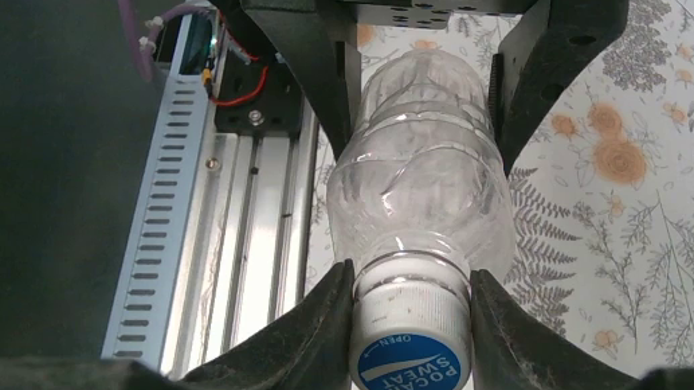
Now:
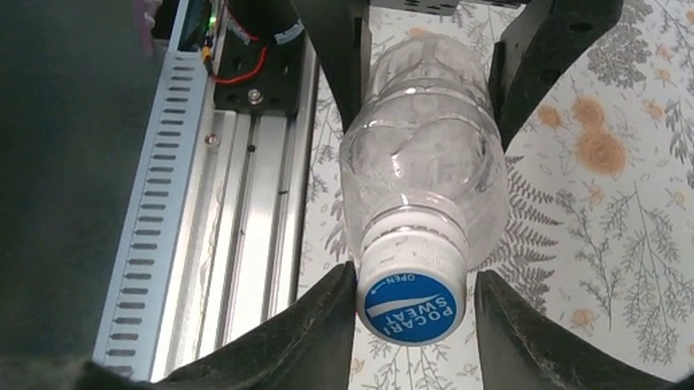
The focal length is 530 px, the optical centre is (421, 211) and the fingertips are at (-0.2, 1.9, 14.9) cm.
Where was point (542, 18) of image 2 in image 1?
[540, 31]
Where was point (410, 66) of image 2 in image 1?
[401, 88]
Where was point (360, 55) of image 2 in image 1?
[346, 80]
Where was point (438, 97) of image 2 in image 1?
[430, 123]
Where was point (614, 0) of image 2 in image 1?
[618, 9]
